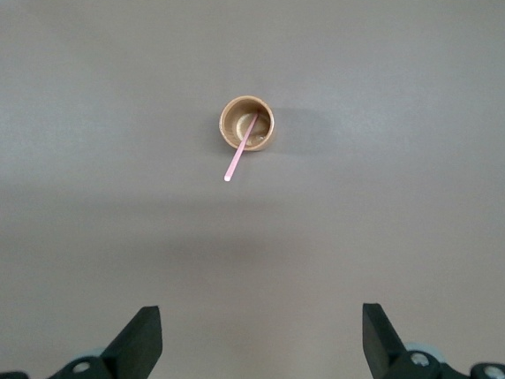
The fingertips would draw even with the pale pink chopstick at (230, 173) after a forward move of 330 mm.
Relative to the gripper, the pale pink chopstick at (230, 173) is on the left.
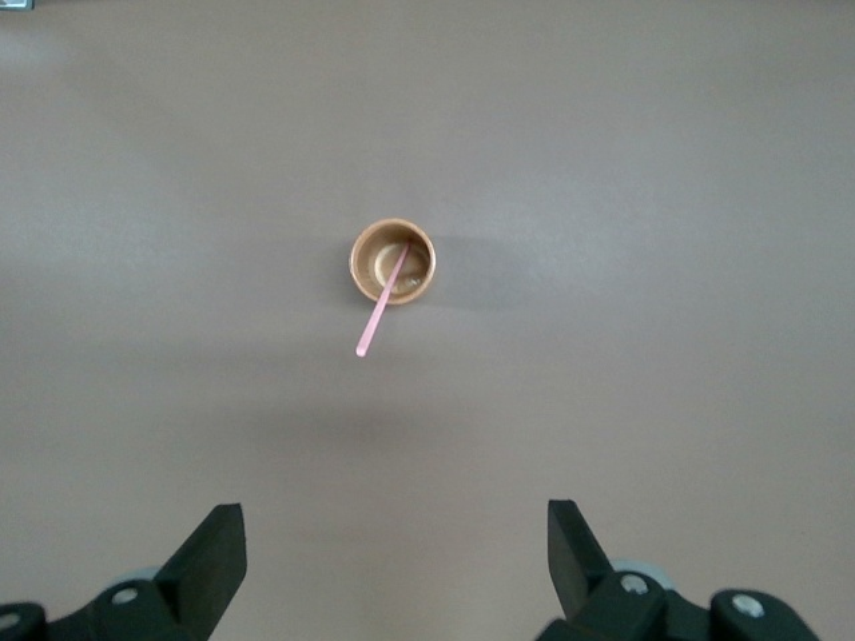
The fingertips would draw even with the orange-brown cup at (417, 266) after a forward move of 441 mm.
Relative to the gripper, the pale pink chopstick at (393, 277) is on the left.
